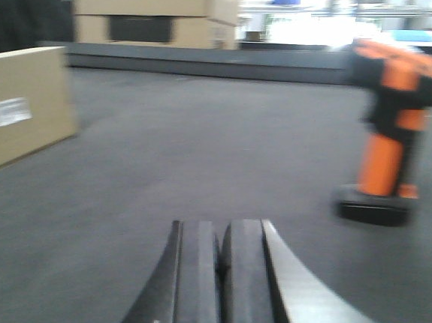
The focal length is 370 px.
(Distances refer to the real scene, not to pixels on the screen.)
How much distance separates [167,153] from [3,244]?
0.877ft

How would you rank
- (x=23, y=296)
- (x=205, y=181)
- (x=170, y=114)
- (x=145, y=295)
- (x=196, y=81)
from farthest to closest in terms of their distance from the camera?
(x=196, y=81) > (x=170, y=114) > (x=205, y=181) > (x=23, y=296) > (x=145, y=295)

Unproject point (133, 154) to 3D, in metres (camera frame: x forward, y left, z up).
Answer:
(0.574, 0.127, 0.011)

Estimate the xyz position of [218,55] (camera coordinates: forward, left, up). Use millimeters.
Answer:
(912, -6, 265)

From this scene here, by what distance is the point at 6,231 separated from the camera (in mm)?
385

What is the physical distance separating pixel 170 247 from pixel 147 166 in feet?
1.460

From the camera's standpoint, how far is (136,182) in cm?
48.9

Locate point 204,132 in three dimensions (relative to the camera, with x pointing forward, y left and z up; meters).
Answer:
(0.675, 0.020, 0.054)

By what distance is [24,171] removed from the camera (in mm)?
512

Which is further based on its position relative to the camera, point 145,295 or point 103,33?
point 103,33

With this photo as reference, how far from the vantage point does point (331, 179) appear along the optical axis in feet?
1.628

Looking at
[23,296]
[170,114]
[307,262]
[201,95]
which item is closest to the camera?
[23,296]

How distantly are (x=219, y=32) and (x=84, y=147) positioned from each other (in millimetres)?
910

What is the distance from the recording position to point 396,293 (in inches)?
12.20

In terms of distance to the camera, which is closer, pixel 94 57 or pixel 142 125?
pixel 142 125

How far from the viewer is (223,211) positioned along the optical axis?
1.375 feet

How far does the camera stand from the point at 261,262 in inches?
3.83

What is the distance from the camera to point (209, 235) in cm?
10.4

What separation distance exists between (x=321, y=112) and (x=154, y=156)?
1.304 ft

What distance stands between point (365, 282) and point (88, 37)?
1.309 meters

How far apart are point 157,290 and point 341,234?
32.9cm

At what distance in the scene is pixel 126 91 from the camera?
3.157 ft

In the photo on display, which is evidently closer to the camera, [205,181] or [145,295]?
[145,295]
